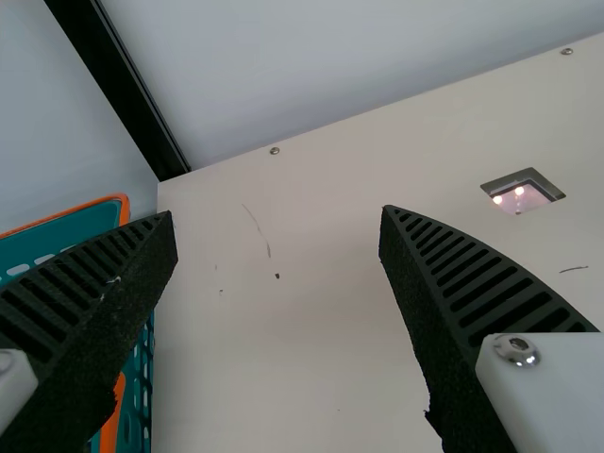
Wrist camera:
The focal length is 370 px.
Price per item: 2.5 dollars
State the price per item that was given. 2.5 dollars
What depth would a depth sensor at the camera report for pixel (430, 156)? around 44.3cm
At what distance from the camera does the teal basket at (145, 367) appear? around 32.3cm
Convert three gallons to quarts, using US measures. 12 quarts
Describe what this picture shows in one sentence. Two black ribbed gripper fingers reach over a pale, scuffed surface with a small square metal fitting, beside a teal basket with orange trim.
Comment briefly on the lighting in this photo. Soft and fairly even
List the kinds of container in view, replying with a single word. Basket
